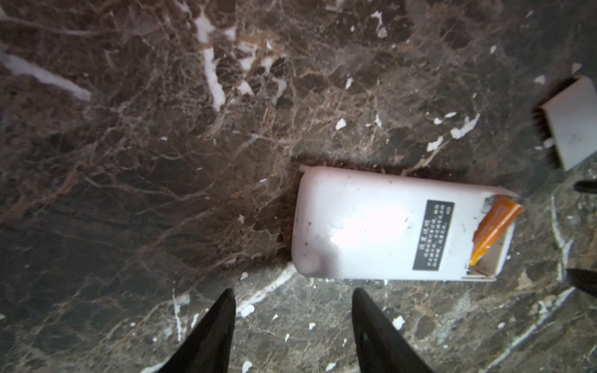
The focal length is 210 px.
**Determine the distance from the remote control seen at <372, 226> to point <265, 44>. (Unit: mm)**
Just about 99 mm.

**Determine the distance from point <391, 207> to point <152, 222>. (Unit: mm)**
Just about 120 mm.

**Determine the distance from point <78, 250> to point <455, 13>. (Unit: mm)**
Just about 226 mm.

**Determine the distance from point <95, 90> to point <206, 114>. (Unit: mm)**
Just about 47 mm.

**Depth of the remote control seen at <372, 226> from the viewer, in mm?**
106 mm from the camera.

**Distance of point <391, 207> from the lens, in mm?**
Estimated at 106 mm.

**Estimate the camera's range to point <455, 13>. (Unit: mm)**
114 mm or so.

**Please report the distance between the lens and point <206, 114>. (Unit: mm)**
Somewhere near 101 mm.

